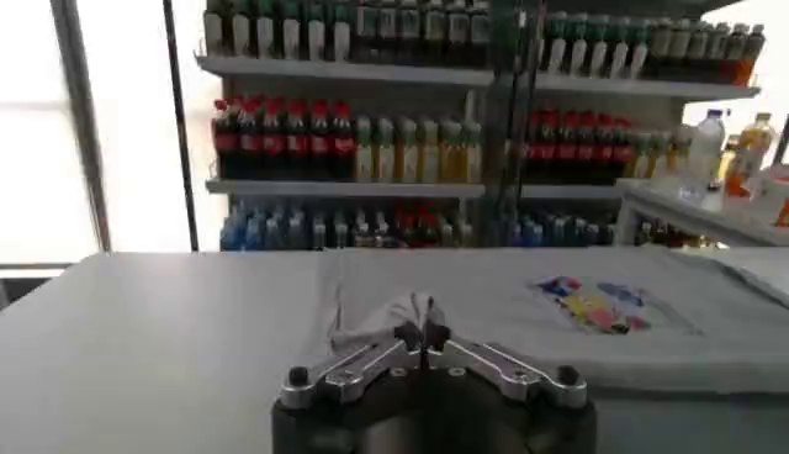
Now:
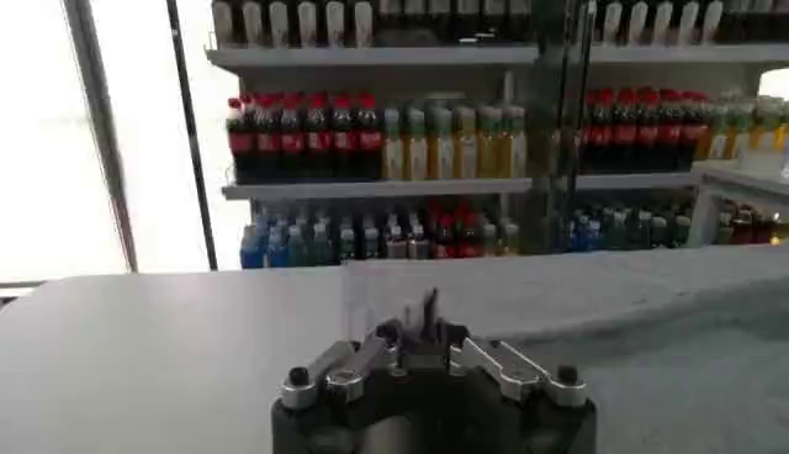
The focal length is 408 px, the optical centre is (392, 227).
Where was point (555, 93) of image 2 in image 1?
[505, 114]
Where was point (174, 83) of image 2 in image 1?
[157, 78]
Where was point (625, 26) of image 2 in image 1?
[568, 59]
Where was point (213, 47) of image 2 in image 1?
[203, 53]
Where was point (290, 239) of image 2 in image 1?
[267, 231]
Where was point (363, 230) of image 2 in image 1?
[333, 225]
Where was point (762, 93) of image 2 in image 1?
[685, 122]
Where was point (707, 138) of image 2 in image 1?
[633, 159]
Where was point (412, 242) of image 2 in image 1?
[378, 238]
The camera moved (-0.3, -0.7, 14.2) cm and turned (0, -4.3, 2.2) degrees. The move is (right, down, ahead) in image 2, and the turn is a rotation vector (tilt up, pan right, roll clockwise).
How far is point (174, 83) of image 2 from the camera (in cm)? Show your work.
Same point in image 1: (157, 78)
Lens distortion: small
With the camera's turn undone = (157, 78) rotated by (0, 4.3, -2.2) degrees = (191, 92)
Shift in x = 191 − 174 = 17 px
Pixels from centre = 191 − 392 = -201 px
Depth = (focal length × move right − pixels from centre × move ahead) / shift = (408 × (-0.3) − (-201) × 14.2) / 17 = (-122.4 − (-2854.2)) / 17 = 2731.8 / 17 = 160.7 cm
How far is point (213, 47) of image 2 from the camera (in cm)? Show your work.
Same point in image 1: (203, 53)
Lens distortion: small
With the camera's turn undone = (203, 53) rotated by (0, 4.3, -2.2) degrees = (233, 65)
Shift in x = 233 − 213 = 20 px
Pixels from centre = 233 − 392 = -159 px
Depth = (focal length × move right − pixels from centre × move ahead) / shift = (408 × (-0.3) − (-159) × 14.2) / 20 = (-122.4 − (-2257.8)) / 20 = 2135.4 / 20 = 106.8 cm
